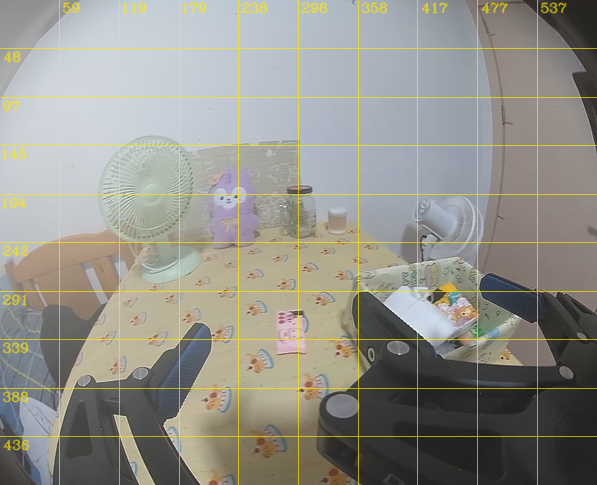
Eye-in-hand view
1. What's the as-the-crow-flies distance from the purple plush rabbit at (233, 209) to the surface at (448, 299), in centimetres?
approx. 53.2 centimeters
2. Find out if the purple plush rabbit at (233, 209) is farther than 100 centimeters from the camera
no
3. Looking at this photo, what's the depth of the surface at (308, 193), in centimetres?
approx. 60.8 centimeters
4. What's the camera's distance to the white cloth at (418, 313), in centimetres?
approx. 22.3 centimeters
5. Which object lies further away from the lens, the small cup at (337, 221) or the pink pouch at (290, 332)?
the small cup
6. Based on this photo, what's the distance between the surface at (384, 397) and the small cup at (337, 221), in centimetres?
approx. 63.1 centimeters
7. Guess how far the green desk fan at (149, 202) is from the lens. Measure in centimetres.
approx. 35.4 centimeters
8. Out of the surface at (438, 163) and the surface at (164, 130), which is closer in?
the surface at (164, 130)
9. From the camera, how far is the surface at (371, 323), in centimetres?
approx. 8.6 centimeters
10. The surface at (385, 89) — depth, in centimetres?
approx. 61.1 centimeters
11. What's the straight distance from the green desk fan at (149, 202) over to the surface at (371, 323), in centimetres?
approx. 43.3 centimeters
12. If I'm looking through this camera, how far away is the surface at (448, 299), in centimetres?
approx. 25.9 centimeters
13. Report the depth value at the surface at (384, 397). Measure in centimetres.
approx. 5.1 centimeters
